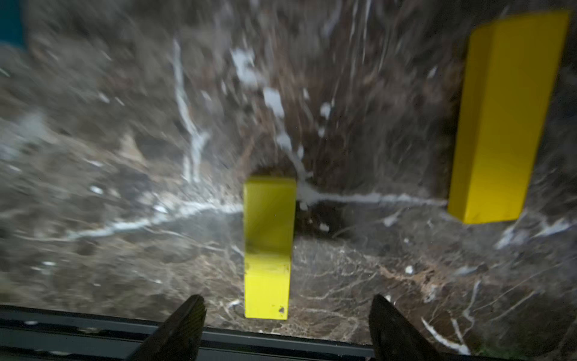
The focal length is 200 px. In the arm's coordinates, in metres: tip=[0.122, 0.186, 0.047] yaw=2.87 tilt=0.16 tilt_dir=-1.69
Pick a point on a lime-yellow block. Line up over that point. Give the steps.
Lime-yellow block: at (269, 246)
Where the gripper would land: (288, 260)
Error right in the image ≈ -0.012 m
Error up in the image ≈ 0.009 m
Image right, in the arm's axes = (cos(yaw), sin(yaw)) = (cos(2.87), sin(2.87)) = (-0.963, 0.268)
Image up, in the arm's axes = (-sin(yaw), cos(yaw)) = (-0.268, -0.963)
Move = error right * image right + error up * image up = -0.012 * (-0.963, 0.268) + 0.009 * (-0.268, -0.963) = (0.009, -0.012) m
New position = tip + move = (0.122, 0.186) + (0.009, -0.012) = (0.131, 0.174) m
Length of the move = sqrt(0.009^2 + (-0.012)^2) = 0.015 m
Lined up before moving (within 0.02 m)? 0.015 < 0.02, so yes
